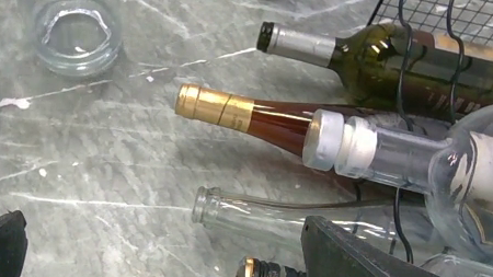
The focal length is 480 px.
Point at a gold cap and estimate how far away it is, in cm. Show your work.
Position in the image: (217, 107)
Edge pixels: (178, 98), (250, 116)
Size in the image = √((250 - 178)² + (116 - 98)²) = 74 px
Actual size ≈ 6.1 cm
Depth = focal length × actual size / size in the image = 480 × 6.1 / 74 = 39.6 cm
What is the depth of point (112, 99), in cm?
46.2
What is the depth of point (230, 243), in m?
0.396
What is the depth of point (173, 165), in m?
0.430
